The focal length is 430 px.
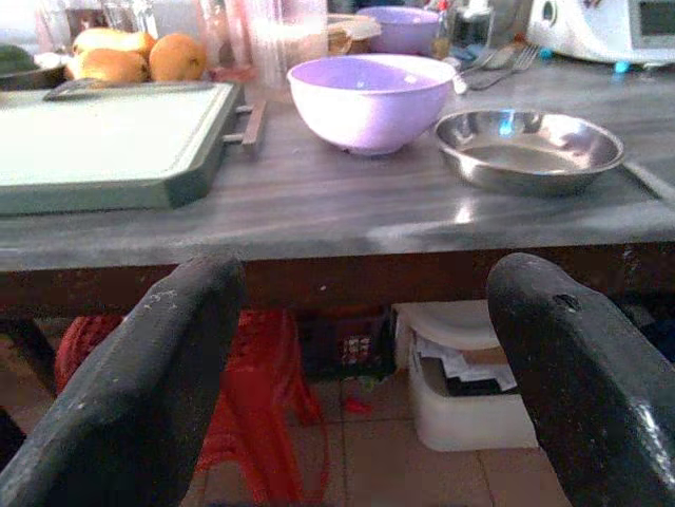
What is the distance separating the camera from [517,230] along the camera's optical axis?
0.902ft

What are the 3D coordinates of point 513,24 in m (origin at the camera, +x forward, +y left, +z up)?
(0.803, -0.332, 0.432)

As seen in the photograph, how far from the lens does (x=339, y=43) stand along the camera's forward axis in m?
0.583

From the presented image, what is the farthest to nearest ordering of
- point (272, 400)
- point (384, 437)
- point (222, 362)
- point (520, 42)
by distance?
point (384, 437) → point (520, 42) → point (272, 400) → point (222, 362)

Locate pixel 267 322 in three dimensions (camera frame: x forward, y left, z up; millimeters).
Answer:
(573, 95, -94)

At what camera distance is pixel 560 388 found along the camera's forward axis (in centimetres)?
7.1

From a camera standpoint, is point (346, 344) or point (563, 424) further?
point (346, 344)

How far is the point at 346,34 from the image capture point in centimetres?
56.7

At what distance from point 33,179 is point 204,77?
36.9 centimetres

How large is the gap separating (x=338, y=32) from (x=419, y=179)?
0.344m

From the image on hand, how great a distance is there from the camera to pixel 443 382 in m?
0.779

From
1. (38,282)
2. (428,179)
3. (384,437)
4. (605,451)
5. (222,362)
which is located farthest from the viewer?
(384,437)

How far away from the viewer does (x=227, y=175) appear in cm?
34.1

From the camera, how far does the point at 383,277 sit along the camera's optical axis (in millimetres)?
291

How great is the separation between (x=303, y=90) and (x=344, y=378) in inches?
32.27

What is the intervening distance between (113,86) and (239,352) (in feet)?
1.171

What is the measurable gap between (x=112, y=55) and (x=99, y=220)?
0.345 meters

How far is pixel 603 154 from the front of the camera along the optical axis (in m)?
0.317

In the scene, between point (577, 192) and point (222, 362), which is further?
point (577, 192)

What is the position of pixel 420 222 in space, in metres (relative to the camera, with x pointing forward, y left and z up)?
(0.278, -0.053, 0.020)

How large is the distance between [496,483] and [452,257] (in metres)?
0.761

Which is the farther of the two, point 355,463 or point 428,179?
point 355,463

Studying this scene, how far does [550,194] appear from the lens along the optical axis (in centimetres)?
29.6
